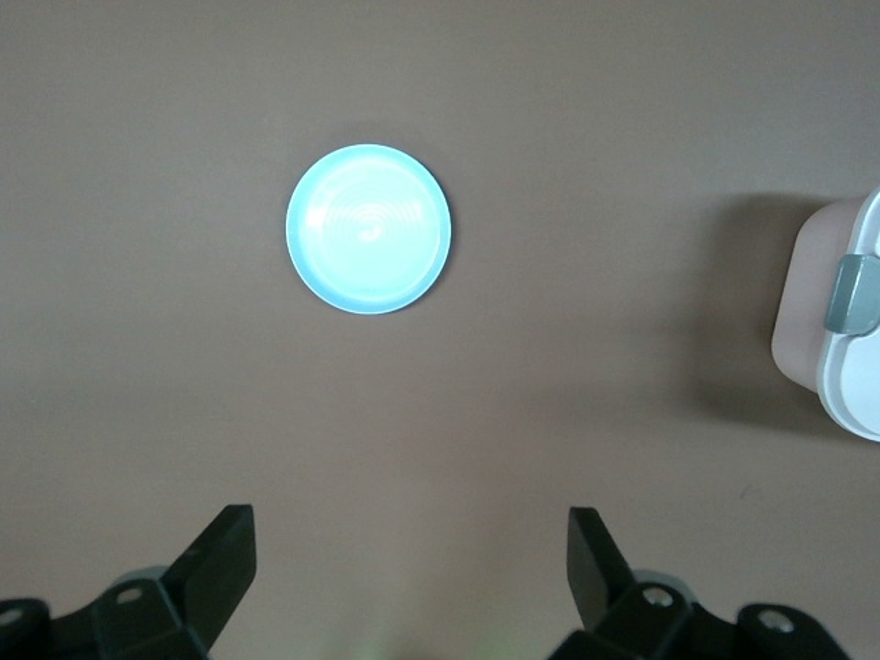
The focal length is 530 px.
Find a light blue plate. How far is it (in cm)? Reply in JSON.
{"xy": [367, 212], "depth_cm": 59.5}
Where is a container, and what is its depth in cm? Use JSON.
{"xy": [827, 336], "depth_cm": 44.7}
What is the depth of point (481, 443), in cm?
63.3
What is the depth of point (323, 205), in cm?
59.7
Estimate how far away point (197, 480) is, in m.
0.67
